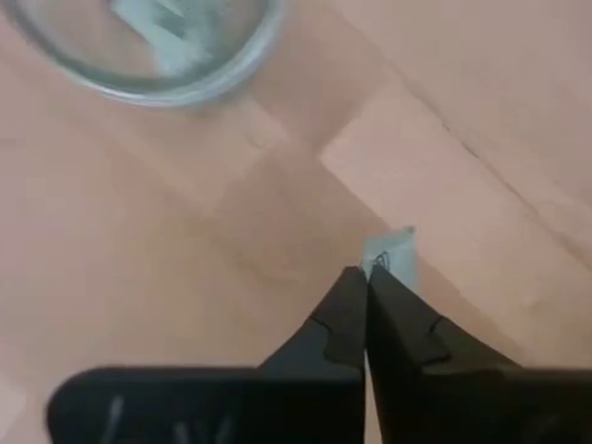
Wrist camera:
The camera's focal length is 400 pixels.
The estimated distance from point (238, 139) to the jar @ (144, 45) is 46 mm.
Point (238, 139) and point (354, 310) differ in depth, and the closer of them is point (354, 310).
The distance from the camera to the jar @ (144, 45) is 143 mm.
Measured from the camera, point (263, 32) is 145 mm away.
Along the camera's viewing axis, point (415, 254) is 155 mm out.
